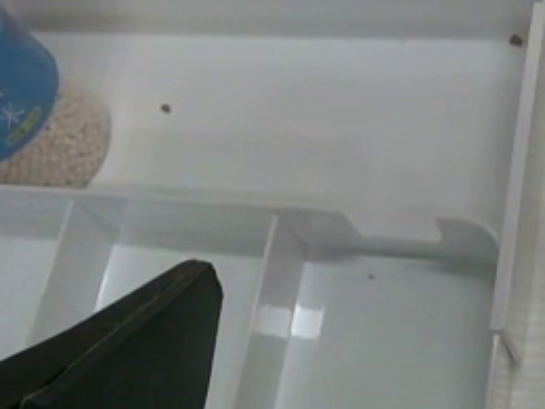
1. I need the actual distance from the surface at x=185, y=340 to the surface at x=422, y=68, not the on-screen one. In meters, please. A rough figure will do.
Close to 0.22 m.
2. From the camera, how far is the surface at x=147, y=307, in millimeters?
122 mm.
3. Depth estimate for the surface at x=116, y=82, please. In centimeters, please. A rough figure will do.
Somewhere near 38 cm.
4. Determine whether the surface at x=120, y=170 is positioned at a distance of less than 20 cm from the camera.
No
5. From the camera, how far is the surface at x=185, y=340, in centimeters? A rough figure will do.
The surface at x=185, y=340 sits about 13 cm away.
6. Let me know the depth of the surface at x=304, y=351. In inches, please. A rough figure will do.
That's 12 in.
